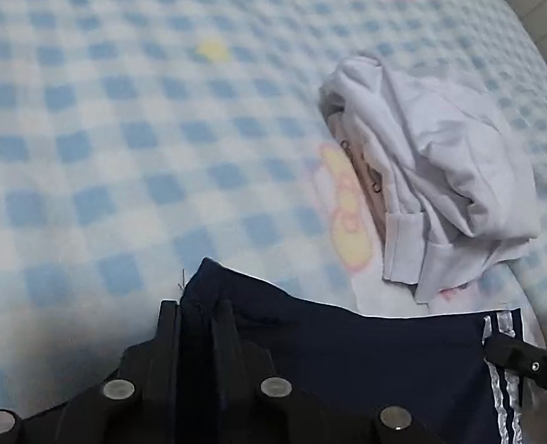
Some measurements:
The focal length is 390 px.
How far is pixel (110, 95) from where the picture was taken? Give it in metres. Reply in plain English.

I'd estimate 0.159m.

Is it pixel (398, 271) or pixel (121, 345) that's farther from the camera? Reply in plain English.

Pixel (398, 271), by depth.

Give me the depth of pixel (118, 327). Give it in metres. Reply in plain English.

It's about 0.116m away.

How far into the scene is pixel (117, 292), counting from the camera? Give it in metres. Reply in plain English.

Pixel (117, 292) sits about 0.121m away.

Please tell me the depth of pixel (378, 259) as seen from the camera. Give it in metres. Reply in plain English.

Roughly 0.214m.

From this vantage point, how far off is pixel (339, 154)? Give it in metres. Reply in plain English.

I'd estimate 0.231m.

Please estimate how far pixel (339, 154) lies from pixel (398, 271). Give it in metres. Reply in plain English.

Just about 0.077m.

